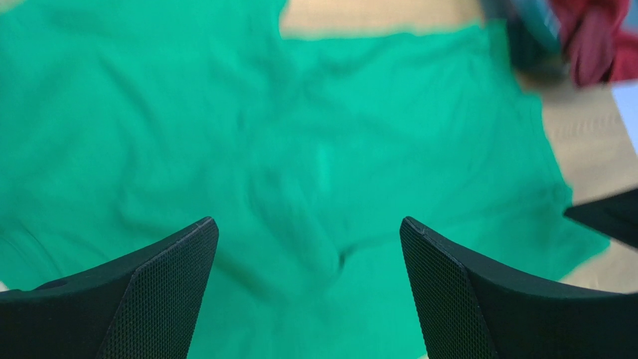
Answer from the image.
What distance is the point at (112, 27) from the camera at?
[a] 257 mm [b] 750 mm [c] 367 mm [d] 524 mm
[a] 257 mm
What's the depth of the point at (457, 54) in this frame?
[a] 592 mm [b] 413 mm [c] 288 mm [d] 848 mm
[b] 413 mm
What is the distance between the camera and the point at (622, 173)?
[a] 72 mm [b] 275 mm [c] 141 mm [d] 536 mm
[d] 536 mm
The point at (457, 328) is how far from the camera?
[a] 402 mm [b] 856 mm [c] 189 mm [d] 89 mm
[d] 89 mm
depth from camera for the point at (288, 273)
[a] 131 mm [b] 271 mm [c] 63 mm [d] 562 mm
[b] 271 mm
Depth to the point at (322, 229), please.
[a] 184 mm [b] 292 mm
[b] 292 mm
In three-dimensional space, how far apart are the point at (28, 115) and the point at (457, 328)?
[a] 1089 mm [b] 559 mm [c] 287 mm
[c] 287 mm
